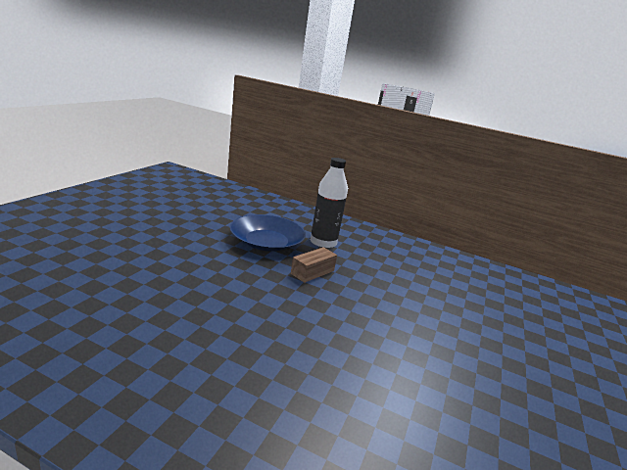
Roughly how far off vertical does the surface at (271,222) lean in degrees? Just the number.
54

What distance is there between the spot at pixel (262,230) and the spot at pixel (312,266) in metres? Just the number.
0.203

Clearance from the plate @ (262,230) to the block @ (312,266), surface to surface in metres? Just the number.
0.047

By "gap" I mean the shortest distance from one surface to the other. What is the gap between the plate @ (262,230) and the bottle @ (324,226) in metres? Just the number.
0.018

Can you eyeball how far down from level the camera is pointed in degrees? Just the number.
25

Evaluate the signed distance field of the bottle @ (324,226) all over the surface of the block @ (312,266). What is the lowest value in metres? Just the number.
0.070

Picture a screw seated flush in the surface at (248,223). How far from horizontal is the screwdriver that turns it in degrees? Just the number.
54

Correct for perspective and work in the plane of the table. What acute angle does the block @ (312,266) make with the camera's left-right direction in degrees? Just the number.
46

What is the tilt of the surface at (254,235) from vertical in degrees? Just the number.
88

